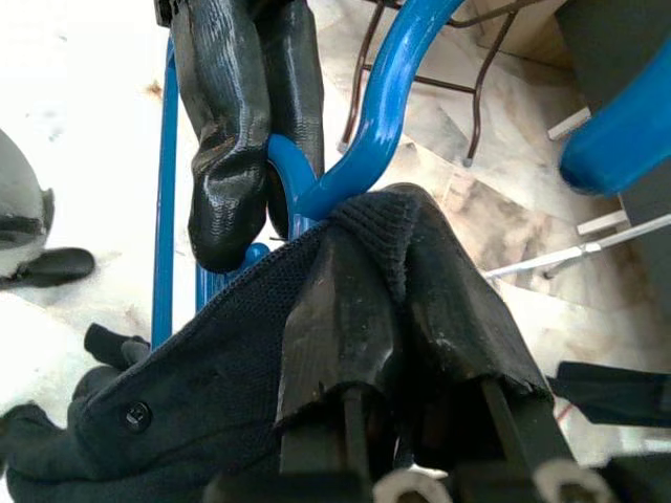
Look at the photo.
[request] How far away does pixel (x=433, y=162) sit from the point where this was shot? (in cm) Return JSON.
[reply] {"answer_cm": 124.2}
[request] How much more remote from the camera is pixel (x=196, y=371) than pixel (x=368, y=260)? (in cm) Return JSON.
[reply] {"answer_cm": 3.7}
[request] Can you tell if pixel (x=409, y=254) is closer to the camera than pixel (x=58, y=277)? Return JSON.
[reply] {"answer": true}
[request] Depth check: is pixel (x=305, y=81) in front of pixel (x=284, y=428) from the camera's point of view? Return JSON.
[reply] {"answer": false}
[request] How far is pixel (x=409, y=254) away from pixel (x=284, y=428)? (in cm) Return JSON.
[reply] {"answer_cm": 3.1}
